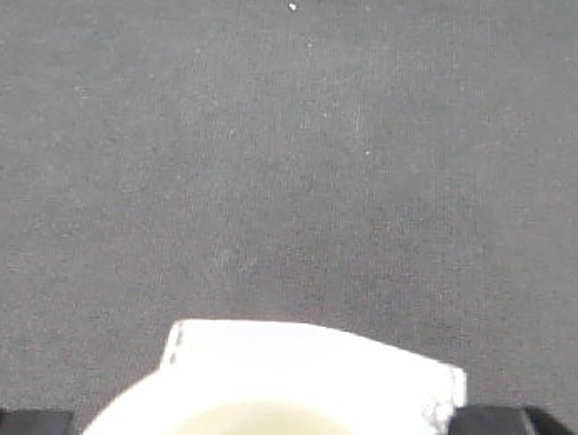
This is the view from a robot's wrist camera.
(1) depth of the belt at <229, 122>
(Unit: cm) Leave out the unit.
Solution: 57.0
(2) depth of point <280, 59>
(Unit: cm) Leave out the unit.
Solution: 60.9
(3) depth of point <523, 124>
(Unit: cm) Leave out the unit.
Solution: 58.1
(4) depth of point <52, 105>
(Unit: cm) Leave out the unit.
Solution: 57.3
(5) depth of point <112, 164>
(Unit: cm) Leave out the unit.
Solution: 54.2
